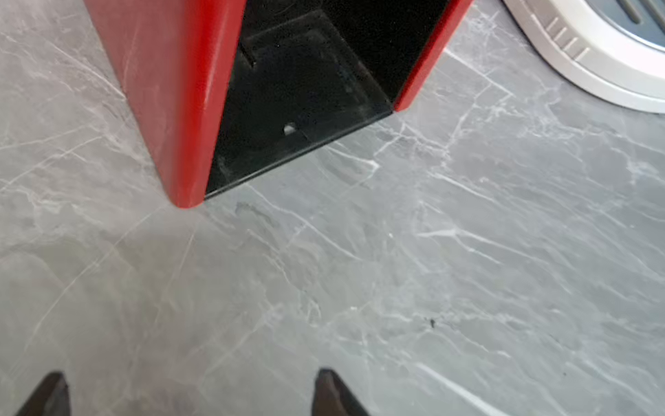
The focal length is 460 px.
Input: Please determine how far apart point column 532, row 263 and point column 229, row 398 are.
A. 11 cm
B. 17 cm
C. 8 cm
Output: A
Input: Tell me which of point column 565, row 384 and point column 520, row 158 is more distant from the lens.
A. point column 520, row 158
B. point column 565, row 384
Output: A
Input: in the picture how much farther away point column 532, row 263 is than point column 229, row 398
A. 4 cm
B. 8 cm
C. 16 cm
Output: A
